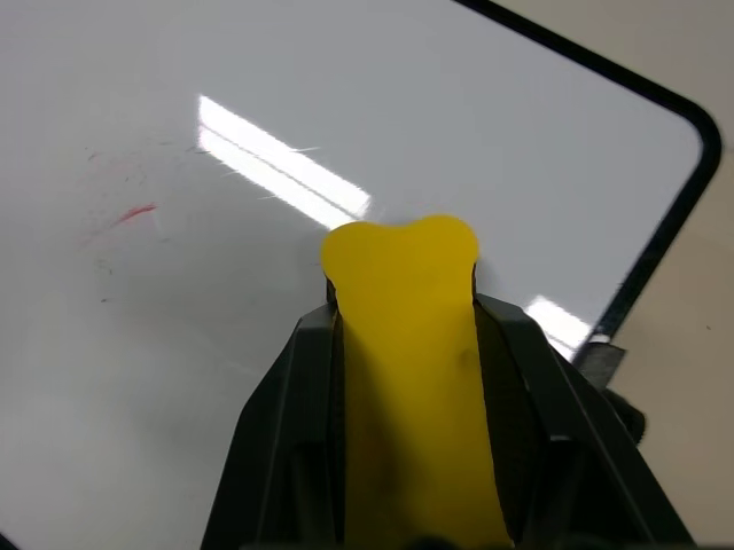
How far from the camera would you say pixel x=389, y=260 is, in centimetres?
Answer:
9.6 cm
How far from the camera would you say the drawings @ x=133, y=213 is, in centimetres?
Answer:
12.7 cm
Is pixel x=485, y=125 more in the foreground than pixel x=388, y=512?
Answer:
no
